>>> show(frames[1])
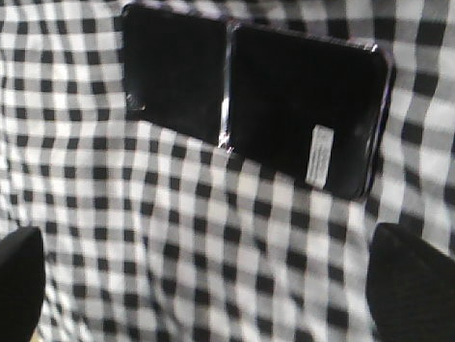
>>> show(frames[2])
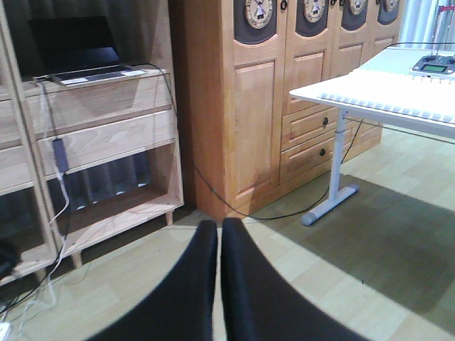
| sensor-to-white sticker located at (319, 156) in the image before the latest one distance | 23 cm |
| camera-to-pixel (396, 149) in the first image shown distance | 21 cm |
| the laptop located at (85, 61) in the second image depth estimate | 140 cm |
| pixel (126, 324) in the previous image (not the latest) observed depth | 31 cm |
